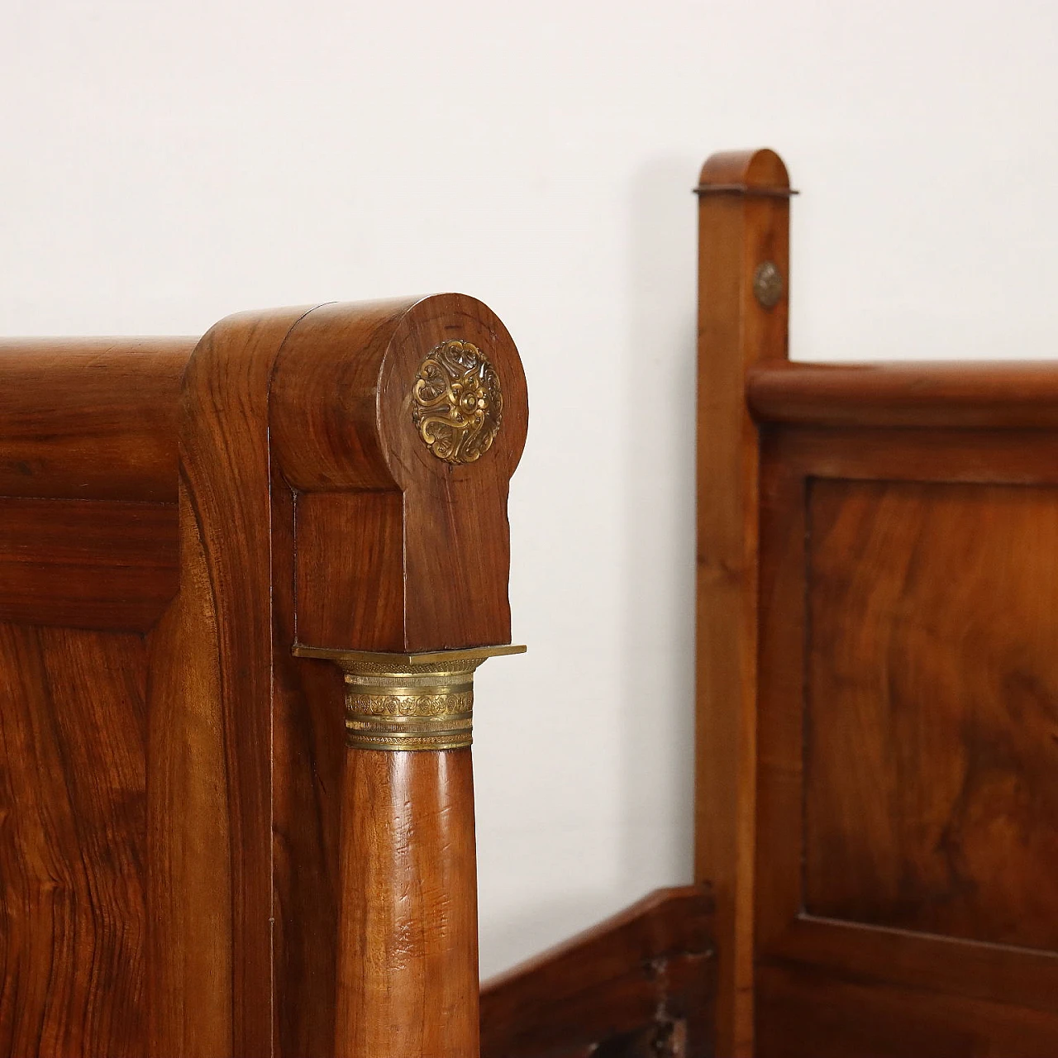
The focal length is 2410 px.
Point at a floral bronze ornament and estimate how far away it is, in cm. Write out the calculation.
Position in the image: (457, 402)
Edges: (454, 339), (460, 463)
Span in the image = √((460 − 454)² + (463 − 339)²) = 124 px
Real span ≈ 5.7 cm
Distance from the camera = focal length × real span ÷ span in the image = 2410 × 5.7 ÷ 124 = 110.8 cm
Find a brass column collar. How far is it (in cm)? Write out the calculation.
Position in the image: (410, 695)
Edges: (295, 655), (524, 650)
Span in the image = √((524 − 295)² + (655 − 650)²) = 229 px
Real span ≈ 10.5 cm
Distance from the camera = focal length × real span ÷ span in the image = 2410 × 10.5 ÷ 229 = 110.5 cm
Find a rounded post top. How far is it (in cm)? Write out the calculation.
Position in the image: (745, 173)
Edges: (702, 172), (788, 173)
Span in the image = √((788 − 702)² + (173 − 172)²) = 86 px
Real span ≈ 8.2 cm
Distance from the camera = focal length × real span ÷ span in the image = 2410 × 8.2 ÷ 86 = 229.8 cm
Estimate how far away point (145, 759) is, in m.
1.220
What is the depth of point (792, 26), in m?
2.517
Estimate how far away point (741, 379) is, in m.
2.265
